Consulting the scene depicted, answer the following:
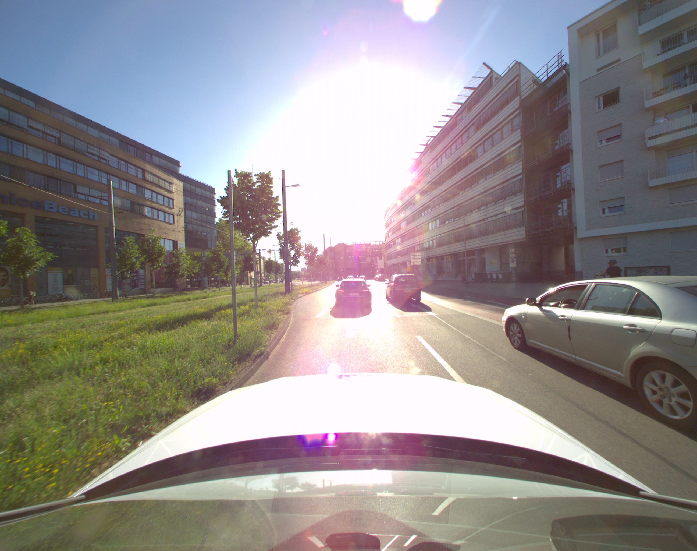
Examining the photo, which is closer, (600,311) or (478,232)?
(600,311)

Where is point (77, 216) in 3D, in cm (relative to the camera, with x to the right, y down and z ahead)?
(-3749, -773, 3547)

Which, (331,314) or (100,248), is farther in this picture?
(100,248)

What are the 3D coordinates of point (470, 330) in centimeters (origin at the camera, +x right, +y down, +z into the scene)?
(321, 153, 714)

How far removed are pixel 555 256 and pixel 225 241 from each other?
76834 millimetres

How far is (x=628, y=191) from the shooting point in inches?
770

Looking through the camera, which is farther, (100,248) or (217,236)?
(217,236)

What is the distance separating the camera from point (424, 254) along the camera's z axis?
49262 millimetres

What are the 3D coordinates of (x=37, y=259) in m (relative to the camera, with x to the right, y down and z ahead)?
(-28.80, -1.32, 23.76)

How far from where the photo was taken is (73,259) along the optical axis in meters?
35.1

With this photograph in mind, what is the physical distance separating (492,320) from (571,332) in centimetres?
507

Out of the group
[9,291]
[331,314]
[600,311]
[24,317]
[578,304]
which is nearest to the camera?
[600,311]

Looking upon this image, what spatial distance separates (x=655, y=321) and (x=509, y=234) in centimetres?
2912

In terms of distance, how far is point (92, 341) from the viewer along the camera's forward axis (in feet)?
21.7

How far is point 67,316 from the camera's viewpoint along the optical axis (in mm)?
13865

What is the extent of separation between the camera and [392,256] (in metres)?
73.1

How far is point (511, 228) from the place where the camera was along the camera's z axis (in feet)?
91.6

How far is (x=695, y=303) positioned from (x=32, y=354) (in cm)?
1082

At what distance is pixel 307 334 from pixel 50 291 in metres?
44.6

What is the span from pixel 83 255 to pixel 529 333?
170 ft

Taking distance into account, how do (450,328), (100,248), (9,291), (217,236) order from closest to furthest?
(450,328), (9,291), (100,248), (217,236)

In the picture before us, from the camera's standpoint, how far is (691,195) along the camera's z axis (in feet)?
57.2

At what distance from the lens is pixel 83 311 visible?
578 inches
